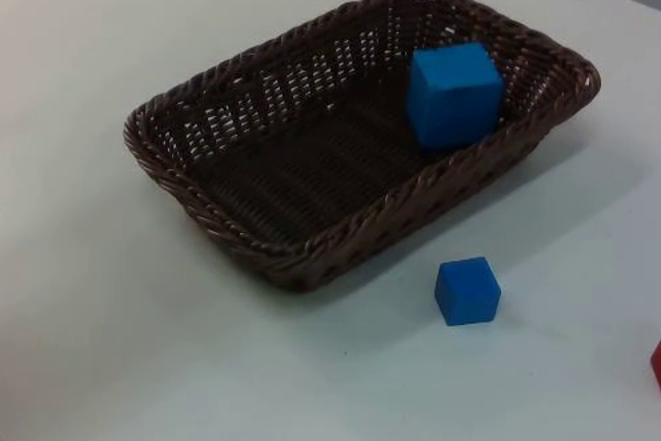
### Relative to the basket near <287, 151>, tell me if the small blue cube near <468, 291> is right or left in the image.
right

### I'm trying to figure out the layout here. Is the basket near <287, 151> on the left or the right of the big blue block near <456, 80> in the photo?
left

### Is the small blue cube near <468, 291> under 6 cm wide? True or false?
true

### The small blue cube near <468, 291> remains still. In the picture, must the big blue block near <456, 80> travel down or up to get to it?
down

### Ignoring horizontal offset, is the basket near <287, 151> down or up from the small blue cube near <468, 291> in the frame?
up

